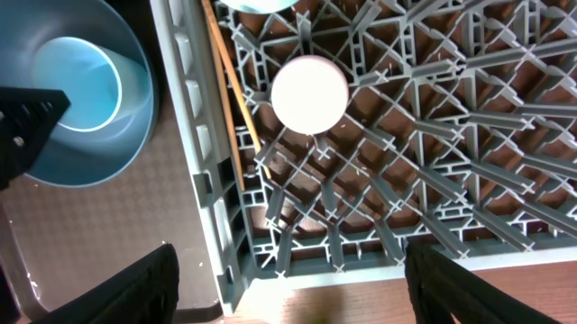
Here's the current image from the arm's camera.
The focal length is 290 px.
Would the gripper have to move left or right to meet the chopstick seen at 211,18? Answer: left
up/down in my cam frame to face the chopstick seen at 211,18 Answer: up
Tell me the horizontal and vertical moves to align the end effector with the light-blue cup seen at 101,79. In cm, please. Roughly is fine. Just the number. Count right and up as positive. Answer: (-21, 2)
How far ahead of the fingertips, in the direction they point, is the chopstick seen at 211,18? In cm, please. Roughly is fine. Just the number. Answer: 24
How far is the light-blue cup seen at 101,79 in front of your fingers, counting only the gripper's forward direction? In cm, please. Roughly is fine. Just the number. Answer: 26
